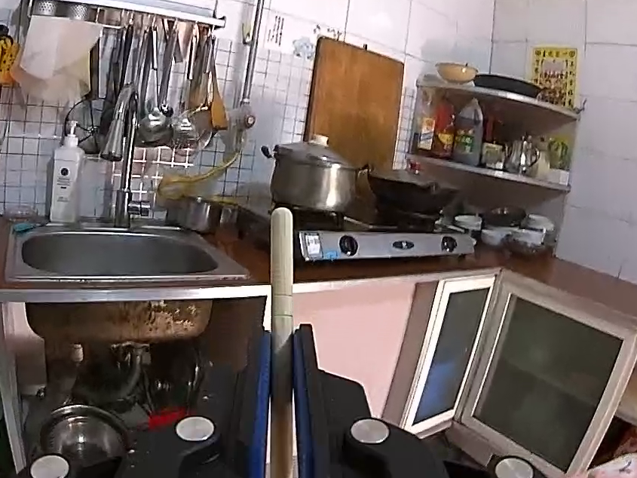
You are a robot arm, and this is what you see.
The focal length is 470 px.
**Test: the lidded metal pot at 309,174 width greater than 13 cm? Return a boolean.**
True

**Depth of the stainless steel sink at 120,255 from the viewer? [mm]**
Around 1042 mm

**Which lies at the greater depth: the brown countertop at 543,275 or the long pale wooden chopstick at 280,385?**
The brown countertop

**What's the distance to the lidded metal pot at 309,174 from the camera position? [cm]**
Around 123.3 cm

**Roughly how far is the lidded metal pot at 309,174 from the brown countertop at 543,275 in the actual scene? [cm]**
Around 91.4 cm

